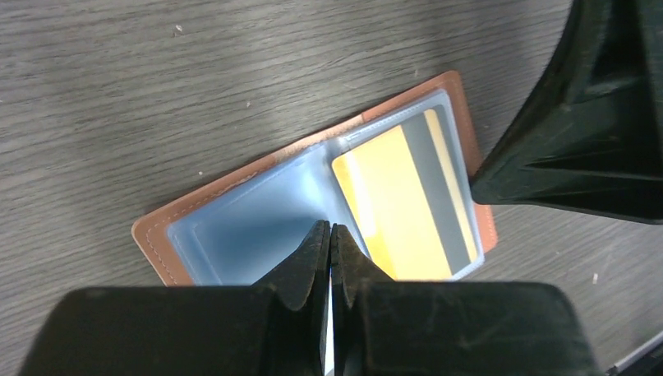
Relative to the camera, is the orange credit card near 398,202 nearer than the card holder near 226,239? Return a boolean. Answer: false
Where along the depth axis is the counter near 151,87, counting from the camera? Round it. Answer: The depth is 0.13 m.
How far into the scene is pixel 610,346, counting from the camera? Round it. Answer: I'd estimate 0.28 m.
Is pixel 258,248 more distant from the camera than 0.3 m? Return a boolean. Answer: false
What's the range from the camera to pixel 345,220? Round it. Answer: That's 0.16 m.
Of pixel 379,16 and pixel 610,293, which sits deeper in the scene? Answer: Pixel 610,293, it's more distant.
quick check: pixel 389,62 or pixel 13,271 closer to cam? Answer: Pixel 13,271 is closer to the camera.
